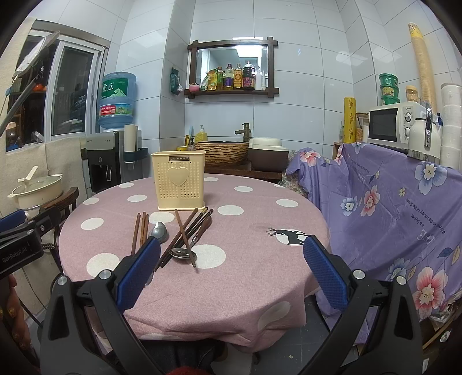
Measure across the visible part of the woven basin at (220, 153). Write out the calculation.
Physical span: about 14.7 cm
Edges: (221, 141), (221, 165)
Span in the image = 165 - 141 = 24 px
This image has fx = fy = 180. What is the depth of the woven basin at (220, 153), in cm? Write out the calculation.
Distance from the camera = focal length * physical span / span in the image = 180 * 14.7 / 24 = 110.2 cm
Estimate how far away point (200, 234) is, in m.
0.352
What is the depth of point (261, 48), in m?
1.156
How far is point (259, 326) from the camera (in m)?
0.190
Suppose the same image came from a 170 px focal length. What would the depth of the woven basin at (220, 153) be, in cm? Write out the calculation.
Distance from the camera = focal length * physical span / span in the image = 170 * 14.7 / 24 = 104.1 cm
